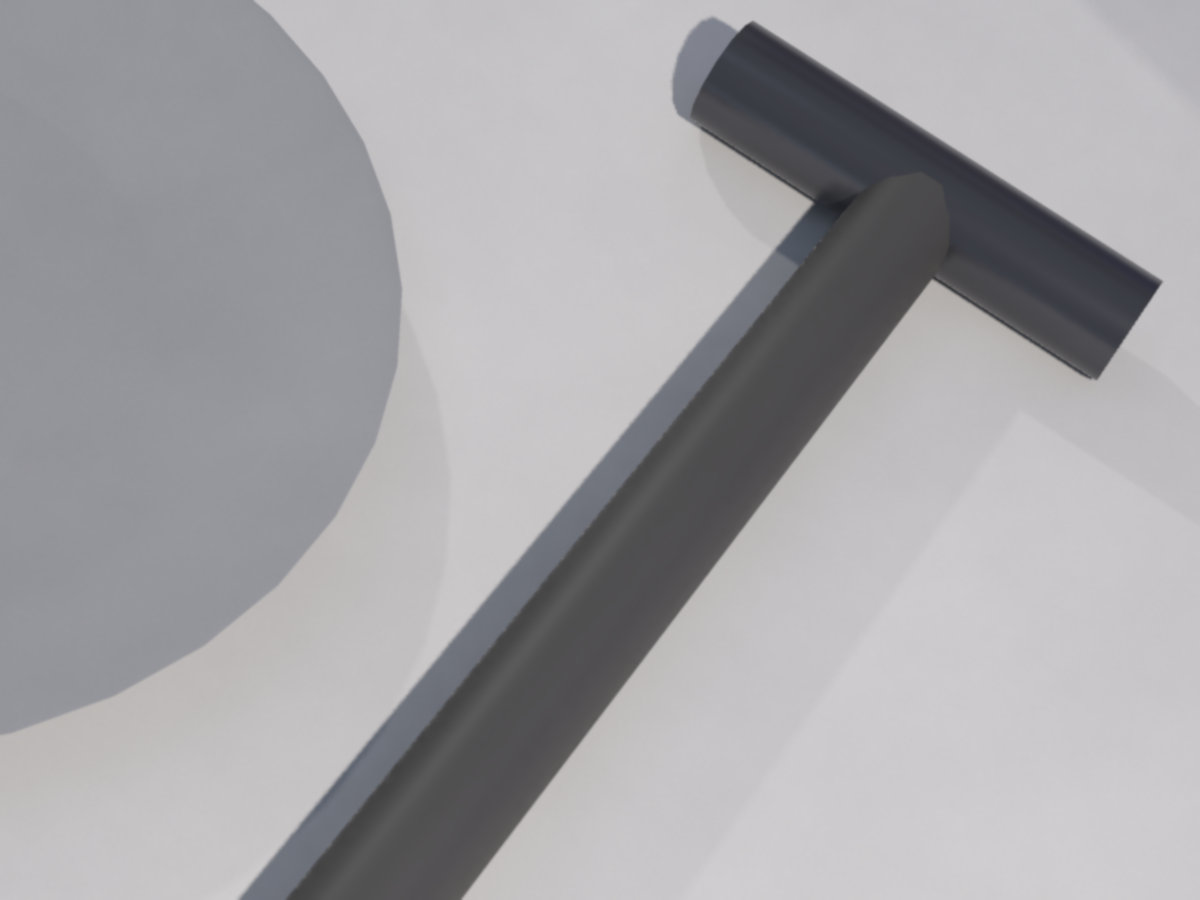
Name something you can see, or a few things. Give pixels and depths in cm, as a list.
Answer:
- hammer [729,445]: 53.6 cm

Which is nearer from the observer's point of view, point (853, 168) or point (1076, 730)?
point (1076, 730)

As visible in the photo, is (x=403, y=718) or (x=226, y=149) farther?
(x=226, y=149)

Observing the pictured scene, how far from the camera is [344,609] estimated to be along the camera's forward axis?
20.61 inches

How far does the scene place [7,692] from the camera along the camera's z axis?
476 millimetres

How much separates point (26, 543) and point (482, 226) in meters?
0.133

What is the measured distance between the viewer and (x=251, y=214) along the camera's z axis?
0.558 m

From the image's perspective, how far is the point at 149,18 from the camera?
577mm

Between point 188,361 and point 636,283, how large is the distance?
10.5 cm

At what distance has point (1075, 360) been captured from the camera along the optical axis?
59.2 cm

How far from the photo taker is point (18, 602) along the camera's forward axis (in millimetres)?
495

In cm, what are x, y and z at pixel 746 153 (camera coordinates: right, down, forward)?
(3.3, -6.8, 60.7)

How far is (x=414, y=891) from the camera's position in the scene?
467 millimetres

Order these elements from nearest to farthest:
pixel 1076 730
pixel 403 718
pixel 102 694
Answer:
pixel 102 694, pixel 403 718, pixel 1076 730

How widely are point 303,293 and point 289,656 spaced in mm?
79

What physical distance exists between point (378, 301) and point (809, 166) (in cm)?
11.2

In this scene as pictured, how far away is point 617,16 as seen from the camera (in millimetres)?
631

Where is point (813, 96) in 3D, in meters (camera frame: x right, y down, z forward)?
(0.048, -0.079, 0.595)
